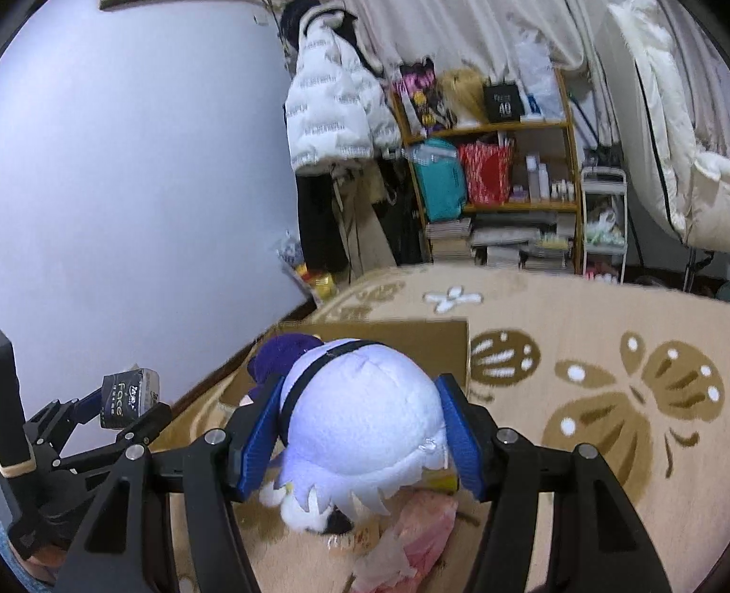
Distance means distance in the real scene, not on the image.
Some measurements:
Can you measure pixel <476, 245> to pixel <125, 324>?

58.1 inches

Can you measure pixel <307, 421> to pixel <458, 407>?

1.9 inches

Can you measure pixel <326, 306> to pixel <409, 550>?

21.5 inches

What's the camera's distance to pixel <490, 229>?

45.1 inches

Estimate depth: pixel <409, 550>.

6.8 inches

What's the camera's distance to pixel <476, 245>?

46.9 inches

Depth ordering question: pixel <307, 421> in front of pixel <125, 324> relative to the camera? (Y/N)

Y

